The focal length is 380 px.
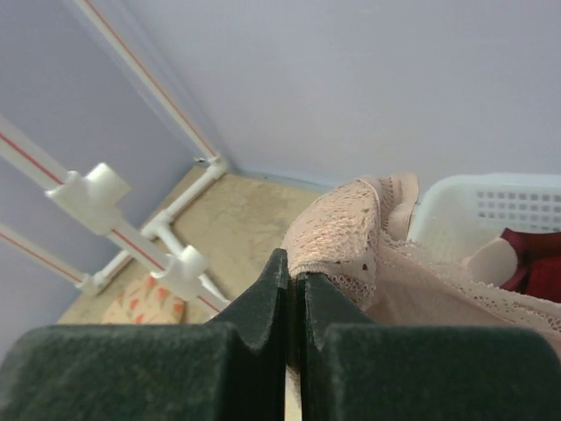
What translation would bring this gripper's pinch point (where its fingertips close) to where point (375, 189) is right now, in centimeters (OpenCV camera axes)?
(3.3, -2.6, 0.1)

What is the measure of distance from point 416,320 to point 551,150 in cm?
34.2

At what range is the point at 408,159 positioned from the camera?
0.517 metres

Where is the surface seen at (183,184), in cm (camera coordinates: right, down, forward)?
(-23.5, -6.3, 94.1)

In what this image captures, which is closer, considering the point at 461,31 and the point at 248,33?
the point at 461,31

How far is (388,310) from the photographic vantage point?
134 millimetres

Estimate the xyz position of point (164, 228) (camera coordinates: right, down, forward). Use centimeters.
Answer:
(-24.2, 3.8, 80.8)

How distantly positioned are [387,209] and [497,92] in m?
0.296

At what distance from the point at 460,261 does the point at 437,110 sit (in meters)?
0.180

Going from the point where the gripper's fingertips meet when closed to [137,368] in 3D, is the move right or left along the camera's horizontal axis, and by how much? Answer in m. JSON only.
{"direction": "left", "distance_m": 0.017}

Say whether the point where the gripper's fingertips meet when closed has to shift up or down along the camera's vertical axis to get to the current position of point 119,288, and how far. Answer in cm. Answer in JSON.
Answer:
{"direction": "down", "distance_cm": 14.2}

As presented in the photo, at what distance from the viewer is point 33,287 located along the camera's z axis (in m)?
0.829

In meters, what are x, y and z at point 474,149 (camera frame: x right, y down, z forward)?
(0.227, -0.071, 0.434)

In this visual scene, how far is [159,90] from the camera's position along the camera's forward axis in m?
0.734

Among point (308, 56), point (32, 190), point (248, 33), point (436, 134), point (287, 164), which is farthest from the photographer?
point (32, 190)

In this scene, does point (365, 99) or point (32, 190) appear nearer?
point (365, 99)

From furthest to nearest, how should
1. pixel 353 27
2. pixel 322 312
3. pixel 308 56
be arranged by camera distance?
pixel 308 56 → pixel 353 27 → pixel 322 312

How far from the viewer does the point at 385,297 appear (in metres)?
0.135

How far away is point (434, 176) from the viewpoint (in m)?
0.511

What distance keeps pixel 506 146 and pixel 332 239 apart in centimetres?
36.6

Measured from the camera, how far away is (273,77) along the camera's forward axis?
22.32 inches

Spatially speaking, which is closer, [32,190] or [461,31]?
[461,31]

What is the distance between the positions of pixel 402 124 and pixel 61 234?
752mm

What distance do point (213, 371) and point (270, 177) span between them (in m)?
0.772

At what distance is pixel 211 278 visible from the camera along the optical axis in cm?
67.0

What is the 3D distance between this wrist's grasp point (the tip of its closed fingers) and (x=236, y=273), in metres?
0.517

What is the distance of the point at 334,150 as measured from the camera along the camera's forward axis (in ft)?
1.999
